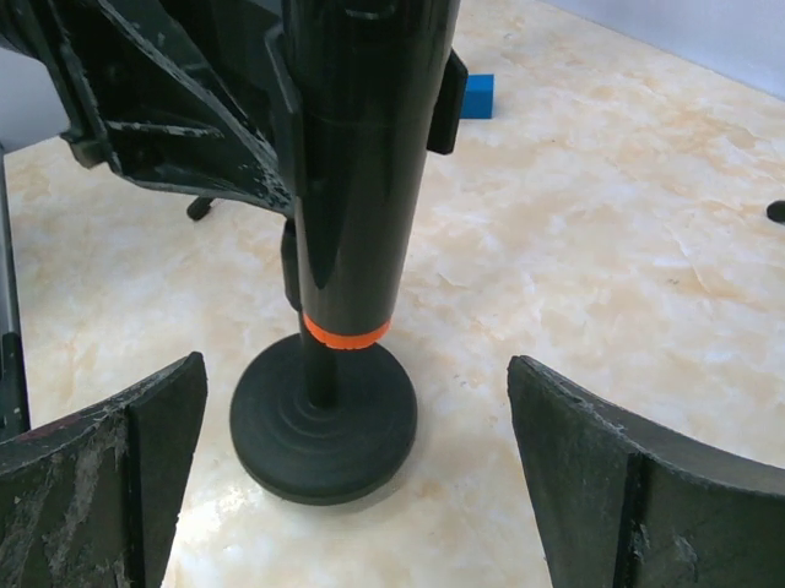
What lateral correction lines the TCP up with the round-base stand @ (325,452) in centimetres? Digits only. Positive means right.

-2.0

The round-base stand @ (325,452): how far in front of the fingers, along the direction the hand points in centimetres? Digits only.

4.1

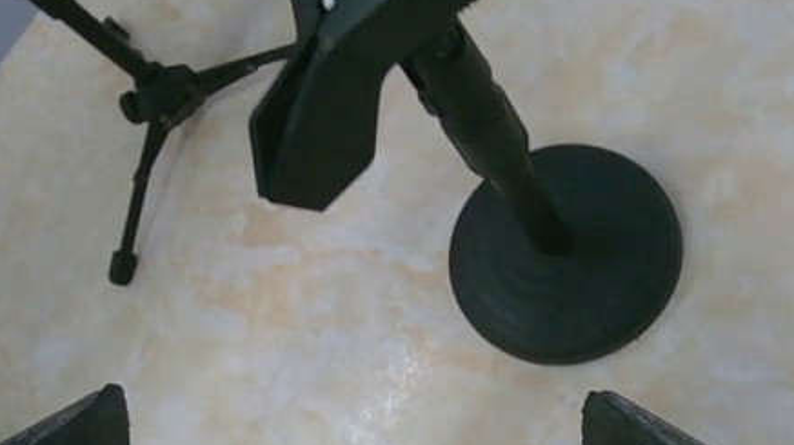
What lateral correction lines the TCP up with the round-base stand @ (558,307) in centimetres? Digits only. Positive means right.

8.8

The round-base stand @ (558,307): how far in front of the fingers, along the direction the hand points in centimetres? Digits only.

14.9

